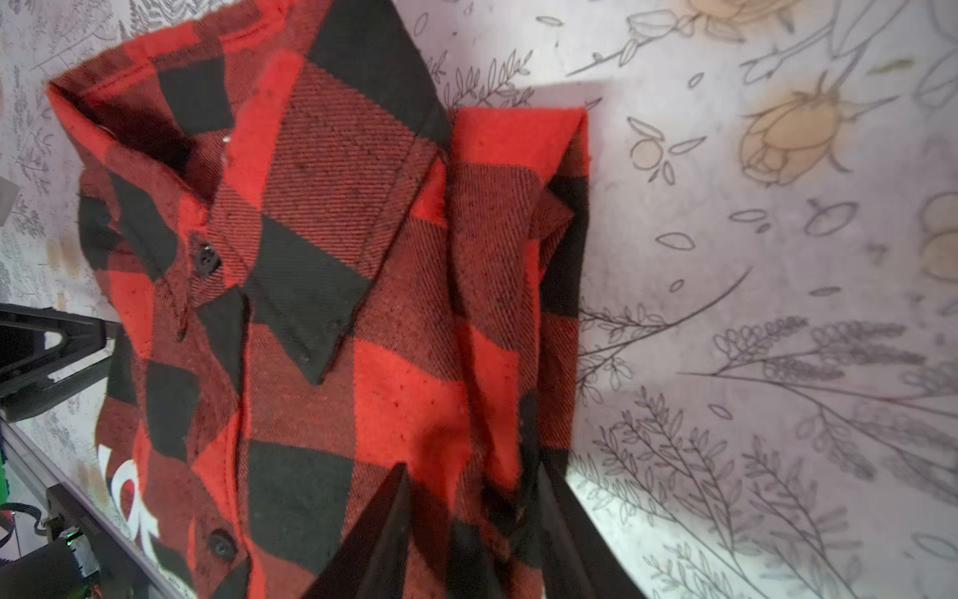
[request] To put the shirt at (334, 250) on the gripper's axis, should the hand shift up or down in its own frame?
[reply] up
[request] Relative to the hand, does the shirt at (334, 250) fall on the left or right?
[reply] left
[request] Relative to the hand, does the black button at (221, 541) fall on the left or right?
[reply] left
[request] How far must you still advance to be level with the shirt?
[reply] ~2.0 cm
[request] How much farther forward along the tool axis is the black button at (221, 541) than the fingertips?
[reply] ~1.1 cm
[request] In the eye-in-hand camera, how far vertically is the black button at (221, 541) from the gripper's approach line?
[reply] down by 4.6 cm
